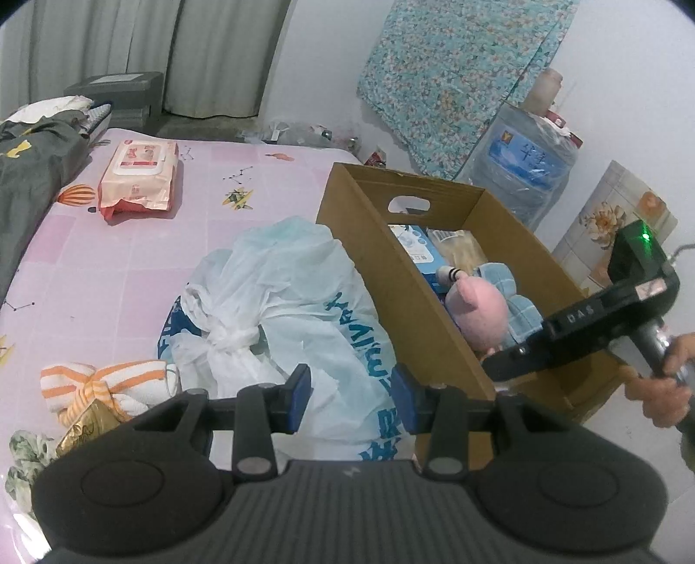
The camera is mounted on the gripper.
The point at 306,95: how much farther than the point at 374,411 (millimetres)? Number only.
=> 1624
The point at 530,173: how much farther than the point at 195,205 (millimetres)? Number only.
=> 299
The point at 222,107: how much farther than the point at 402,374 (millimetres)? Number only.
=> 1775
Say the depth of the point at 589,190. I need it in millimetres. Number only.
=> 732
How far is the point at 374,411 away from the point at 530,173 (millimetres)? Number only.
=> 808
